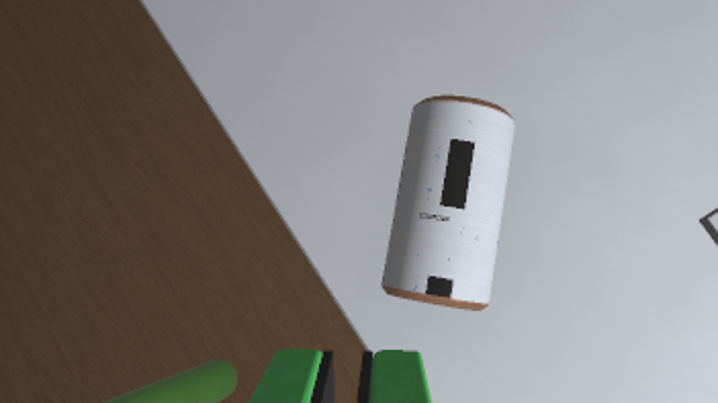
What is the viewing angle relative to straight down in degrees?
11 degrees.
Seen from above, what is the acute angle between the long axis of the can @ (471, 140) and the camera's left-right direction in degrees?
80 degrees.
